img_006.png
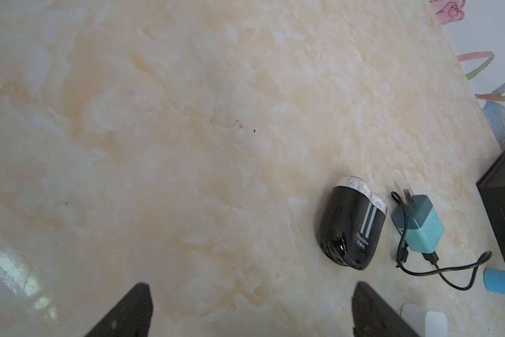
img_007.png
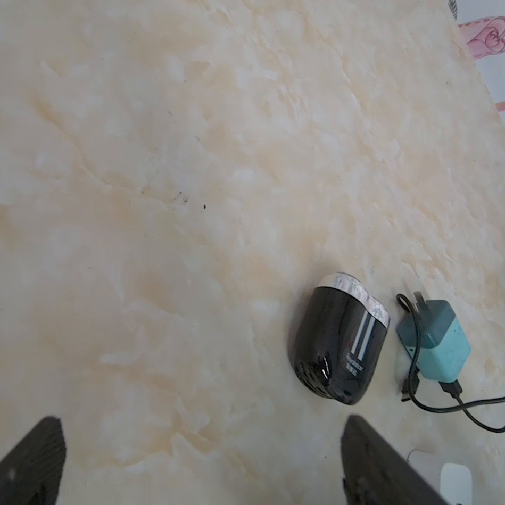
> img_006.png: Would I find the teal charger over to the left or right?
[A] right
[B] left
A
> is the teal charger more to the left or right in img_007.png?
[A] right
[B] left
A
